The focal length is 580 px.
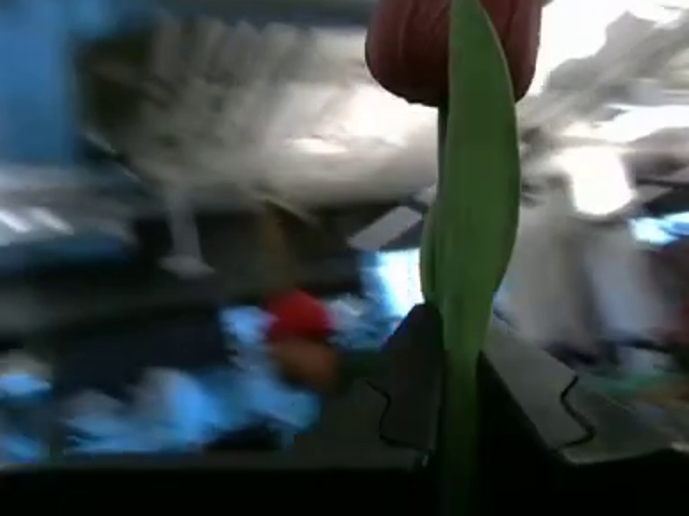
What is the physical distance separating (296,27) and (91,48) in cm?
85.8

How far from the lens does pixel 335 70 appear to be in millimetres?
2917

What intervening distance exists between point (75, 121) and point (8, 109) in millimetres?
283

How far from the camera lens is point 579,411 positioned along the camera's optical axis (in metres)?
0.06

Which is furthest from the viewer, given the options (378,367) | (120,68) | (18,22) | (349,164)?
(349,164)

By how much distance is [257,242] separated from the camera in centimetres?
410.4

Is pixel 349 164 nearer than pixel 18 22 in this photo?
No

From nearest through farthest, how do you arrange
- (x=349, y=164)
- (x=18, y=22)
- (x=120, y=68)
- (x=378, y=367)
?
(x=378, y=367) → (x=18, y=22) → (x=120, y=68) → (x=349, y=164)

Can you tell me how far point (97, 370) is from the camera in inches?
138.42

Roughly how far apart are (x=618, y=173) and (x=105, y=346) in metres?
3.91

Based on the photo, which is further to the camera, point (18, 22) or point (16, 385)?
point (16, 385)

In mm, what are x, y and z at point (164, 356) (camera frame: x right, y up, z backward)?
(-1078, -596, -3664)

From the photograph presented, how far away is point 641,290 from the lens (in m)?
4.79

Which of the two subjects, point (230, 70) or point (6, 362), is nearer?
point (230, 70)

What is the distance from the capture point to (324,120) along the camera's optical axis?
3.34 meters

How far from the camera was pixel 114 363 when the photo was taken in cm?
356.3

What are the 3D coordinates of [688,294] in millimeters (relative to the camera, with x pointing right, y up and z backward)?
(3023, -326, -4798)

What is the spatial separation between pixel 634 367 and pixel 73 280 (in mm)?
3684

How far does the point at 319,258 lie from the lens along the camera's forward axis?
4.23 m

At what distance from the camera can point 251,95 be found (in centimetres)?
299.8

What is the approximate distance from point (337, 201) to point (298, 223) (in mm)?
341

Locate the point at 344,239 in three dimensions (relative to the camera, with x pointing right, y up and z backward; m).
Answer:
(0.011, 0.142, -4.342)

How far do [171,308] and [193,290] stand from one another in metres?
0.17
